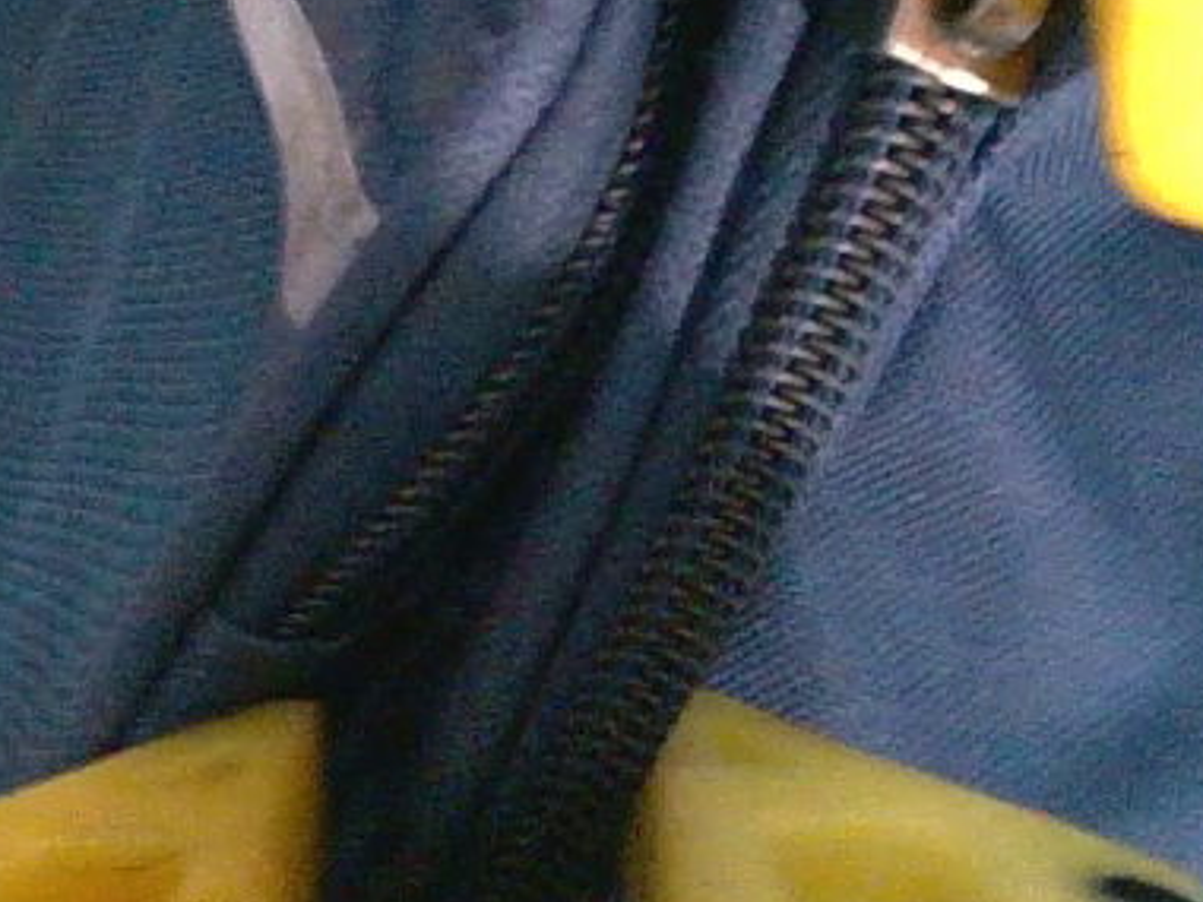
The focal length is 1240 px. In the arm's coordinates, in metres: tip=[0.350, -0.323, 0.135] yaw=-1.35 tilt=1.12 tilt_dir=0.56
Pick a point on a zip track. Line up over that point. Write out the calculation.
Zip track: pixel (758, 400)
Going straight down, the gripper lands at: (474, 756)
Offset right in the image ≈ 0.030 m
Offset up in the image ≈ 0.017 m
Image right, in the arm's axes = (cos(yaw), sin(yaw)) = (cos(-1.35), sin(-1.35)) = (0.219, -0.976)
Image up, in the arm's axes = (-sin(yaw), cos(yaw)) = (0.976, 0.219)
Move = offset right · image right + offset up · image up = 0.030 · (0.219, -0.976) + 0.017 · (0.976, 0.219) = (0.023, -0.026) m
Target = tip + move = (0.350, -0.323) + (0.023, -0.026) = (0.373, -0.349) m
Length of the move = √(0.023² + (-0.026)²) = 0.035 m
Lined up to begin with (within 0.02 m)? 0.035 ≥ 0.02, so no
